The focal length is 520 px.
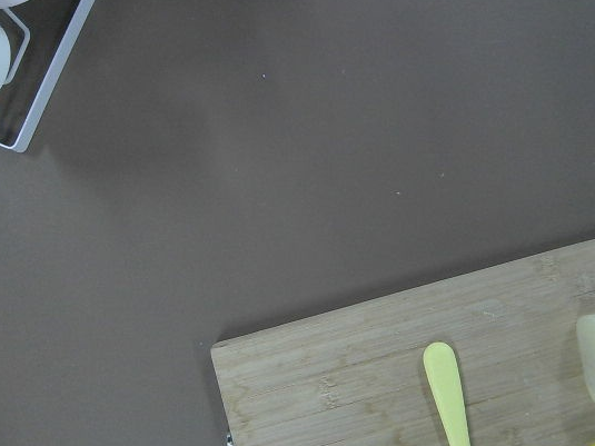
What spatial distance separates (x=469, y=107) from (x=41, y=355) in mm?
364

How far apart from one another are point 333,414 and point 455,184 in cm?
18.8

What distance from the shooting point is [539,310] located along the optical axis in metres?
0.357

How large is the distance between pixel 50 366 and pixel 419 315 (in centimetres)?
26.8

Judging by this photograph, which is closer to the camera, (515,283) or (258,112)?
(515,283)

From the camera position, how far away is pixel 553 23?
390 millimetres

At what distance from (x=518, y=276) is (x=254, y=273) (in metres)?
0.188

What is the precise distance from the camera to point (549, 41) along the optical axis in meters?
0.389

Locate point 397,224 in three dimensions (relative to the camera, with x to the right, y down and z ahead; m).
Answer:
(0.074, 0.001, 0.380)

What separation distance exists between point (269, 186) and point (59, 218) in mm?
157

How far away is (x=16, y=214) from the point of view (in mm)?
387

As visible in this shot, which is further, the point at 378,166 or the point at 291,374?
the point at 378,166

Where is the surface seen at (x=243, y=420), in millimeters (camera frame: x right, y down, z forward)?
(-38, 137, 359)

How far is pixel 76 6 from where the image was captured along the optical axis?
0.390 metres

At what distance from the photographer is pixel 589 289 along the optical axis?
1.173 feet

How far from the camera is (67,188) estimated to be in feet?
1.273

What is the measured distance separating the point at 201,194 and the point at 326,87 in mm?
123

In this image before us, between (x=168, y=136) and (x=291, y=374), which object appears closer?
(x=291, y=374)

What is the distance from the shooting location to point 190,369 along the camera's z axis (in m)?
0.375

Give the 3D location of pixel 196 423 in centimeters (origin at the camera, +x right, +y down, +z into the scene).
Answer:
(-7.3, 14.4, 37.2)

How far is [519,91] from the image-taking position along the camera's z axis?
386mm
